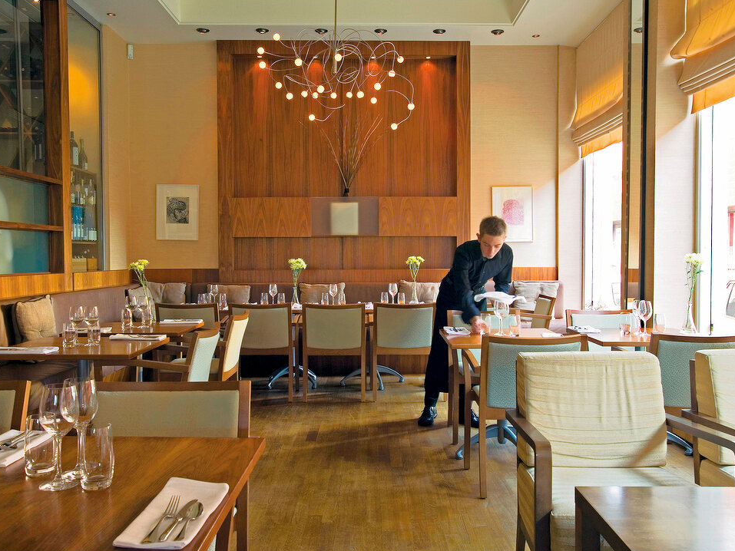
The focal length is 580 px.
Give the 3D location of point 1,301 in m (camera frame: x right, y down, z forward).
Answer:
(-2.99, 0.22, 4.67)

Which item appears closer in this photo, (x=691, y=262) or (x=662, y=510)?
(x=662, y=510)

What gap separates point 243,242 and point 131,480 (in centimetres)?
662

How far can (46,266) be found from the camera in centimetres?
578

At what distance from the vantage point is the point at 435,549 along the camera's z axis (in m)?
2.55

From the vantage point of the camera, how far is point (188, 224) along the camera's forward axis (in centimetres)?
774

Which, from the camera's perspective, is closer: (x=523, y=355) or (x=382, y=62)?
(x=523, y=355)

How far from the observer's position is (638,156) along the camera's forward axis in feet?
18.2

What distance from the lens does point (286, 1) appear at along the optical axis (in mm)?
7049

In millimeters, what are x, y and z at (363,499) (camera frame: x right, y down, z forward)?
(-21, 1207, 3105)

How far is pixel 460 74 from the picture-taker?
768cm

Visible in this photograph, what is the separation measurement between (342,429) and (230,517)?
2.88 meters

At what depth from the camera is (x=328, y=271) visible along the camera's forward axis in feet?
25.5

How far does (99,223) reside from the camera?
700 cm

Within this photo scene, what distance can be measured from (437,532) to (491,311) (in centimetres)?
184

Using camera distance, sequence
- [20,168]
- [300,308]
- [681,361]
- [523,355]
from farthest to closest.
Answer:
[300,308] → [20,168] → [681,361] → [523,355]

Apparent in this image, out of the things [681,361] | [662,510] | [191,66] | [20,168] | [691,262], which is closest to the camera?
[662,510]

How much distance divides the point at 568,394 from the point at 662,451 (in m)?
0.44

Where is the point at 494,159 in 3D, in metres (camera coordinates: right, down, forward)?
(1.73, -1.59, 7.87)

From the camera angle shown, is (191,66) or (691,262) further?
(191,66)

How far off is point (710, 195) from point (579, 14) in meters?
2.92

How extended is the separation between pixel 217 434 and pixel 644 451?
1.61 metres

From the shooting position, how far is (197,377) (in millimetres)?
3307
